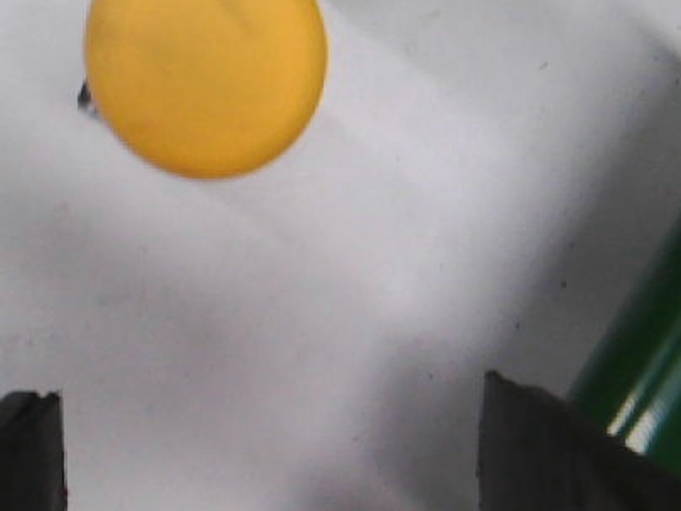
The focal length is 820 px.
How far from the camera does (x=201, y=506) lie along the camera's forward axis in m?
0.21

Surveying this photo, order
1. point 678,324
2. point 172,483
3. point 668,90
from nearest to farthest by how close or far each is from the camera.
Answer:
point 678,324 → point 172,483 → point 668,90

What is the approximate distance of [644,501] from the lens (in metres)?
0.09

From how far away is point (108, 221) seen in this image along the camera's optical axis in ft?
0.65

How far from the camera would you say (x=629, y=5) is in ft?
0.75

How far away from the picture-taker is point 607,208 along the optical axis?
0.23 m

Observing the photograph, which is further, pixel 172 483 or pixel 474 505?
pixel 474 505

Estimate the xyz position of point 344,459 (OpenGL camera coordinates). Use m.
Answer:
(0.001, -0.055, -0.223)

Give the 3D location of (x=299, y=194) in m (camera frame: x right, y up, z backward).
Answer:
(-0.011, 0.016, -0.211)

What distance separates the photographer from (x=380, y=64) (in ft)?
0.70

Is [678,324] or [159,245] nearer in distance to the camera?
[678,324]

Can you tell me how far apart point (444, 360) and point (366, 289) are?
30 millimetres

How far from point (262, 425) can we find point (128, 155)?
78 millimetres

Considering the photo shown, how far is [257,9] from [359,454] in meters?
0.13

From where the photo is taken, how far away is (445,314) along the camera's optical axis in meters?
0.23

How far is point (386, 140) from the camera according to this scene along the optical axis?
21.5cm

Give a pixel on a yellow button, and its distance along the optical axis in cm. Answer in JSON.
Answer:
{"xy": [204, 48], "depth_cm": 12.7}

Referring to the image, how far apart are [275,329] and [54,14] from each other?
94 mm
